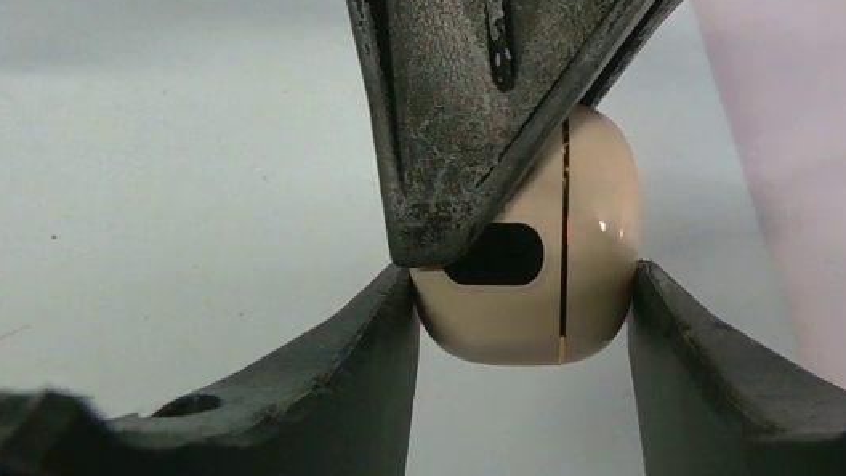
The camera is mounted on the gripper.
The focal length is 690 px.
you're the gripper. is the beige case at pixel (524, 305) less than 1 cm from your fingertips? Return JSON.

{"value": false}

